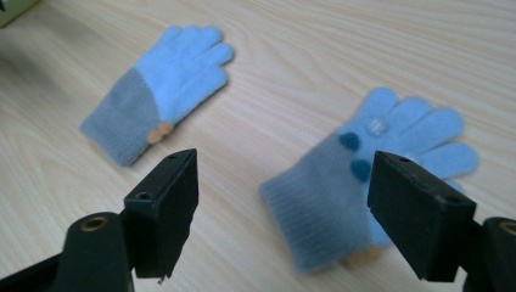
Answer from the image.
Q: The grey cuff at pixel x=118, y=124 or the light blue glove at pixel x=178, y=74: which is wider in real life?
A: the light blue glove
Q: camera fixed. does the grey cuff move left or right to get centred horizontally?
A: right
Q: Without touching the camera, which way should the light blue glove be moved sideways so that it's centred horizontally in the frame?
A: right
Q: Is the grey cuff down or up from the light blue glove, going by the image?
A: down
